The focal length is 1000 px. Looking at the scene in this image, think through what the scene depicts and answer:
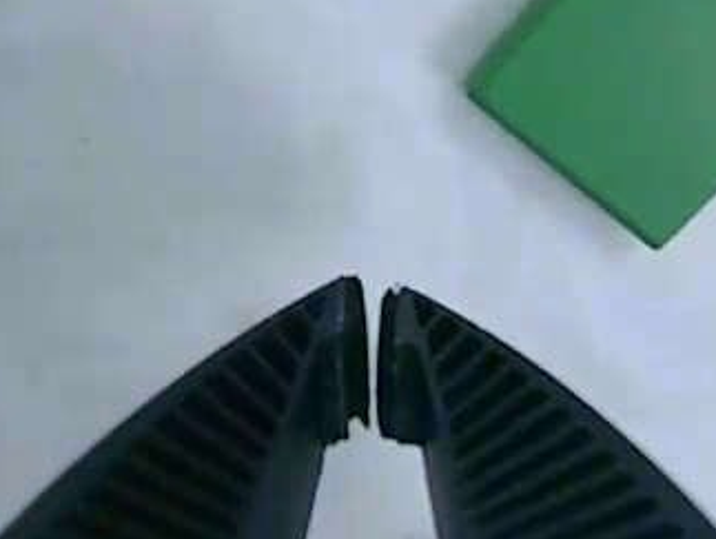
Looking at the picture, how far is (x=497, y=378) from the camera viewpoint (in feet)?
0.365

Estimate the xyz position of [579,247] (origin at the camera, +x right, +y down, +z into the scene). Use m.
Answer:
(0.033, -0.003, 0.150)

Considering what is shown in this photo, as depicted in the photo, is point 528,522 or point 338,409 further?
point 338,409

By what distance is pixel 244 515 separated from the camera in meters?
0.098

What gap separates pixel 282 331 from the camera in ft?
0.397

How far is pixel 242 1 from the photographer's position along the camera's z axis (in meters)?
0.139

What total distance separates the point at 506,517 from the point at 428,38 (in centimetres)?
7.2

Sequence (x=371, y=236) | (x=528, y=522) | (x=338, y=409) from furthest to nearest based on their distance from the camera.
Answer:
(x=371, y=236), (x=338, y=409), (x=528, y=522)

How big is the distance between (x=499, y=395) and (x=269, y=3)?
6.5 centimetres

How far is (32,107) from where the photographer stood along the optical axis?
147 mm

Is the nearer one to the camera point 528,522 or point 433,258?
point 528,522

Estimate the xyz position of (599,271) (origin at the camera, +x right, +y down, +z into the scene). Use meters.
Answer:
(0.037, 0.000, 0.152)

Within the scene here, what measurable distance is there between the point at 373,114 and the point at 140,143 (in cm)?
3.4

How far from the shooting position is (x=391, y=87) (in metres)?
0.143

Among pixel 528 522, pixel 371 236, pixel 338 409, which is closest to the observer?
pixel 528 522

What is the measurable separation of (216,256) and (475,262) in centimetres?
3.9

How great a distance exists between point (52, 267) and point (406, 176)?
0.056 metres

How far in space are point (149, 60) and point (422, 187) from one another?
0.043m

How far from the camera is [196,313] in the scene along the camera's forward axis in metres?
0.159

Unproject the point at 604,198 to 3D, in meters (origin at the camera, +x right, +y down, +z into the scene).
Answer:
(0.034, -0.010, 0.138)

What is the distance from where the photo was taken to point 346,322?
0.122 metres

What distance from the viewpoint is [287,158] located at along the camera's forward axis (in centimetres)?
14.8
